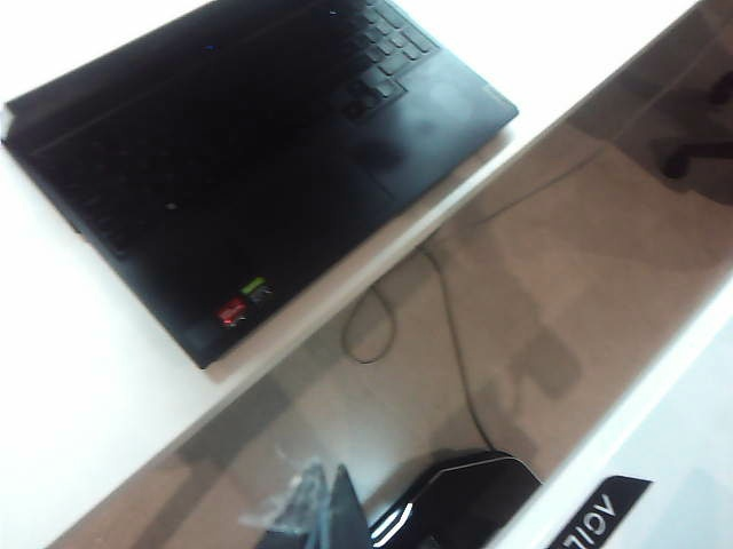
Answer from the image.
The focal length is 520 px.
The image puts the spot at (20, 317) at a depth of 0.361 meters.
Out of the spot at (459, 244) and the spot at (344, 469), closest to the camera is the spot at (344, 469).
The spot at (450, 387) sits 1.144 meters from the camera.
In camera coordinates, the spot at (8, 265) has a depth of 0.374 meters.
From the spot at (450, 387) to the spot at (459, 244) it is 0.360 meters.
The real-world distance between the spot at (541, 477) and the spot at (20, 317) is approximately 1.019 meters.
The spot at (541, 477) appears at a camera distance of 1.092 meters.
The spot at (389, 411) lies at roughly 1.105 meters from the camera.
